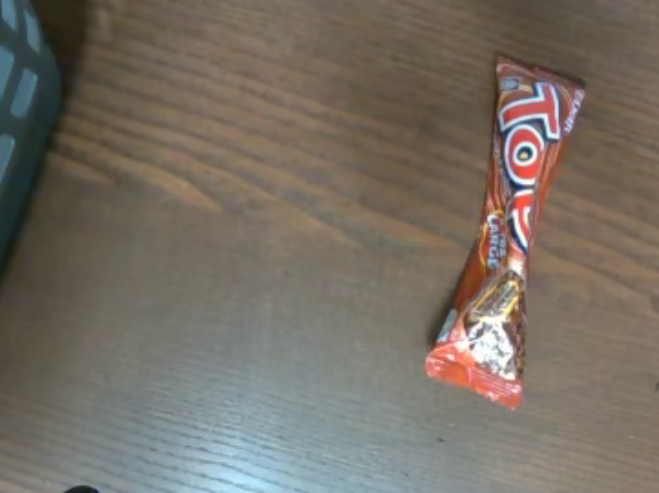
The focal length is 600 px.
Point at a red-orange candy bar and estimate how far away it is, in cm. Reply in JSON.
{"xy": [477, 355], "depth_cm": 30.3}
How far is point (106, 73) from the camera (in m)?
0.317
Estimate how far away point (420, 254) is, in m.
0.325
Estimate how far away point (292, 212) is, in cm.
32.2
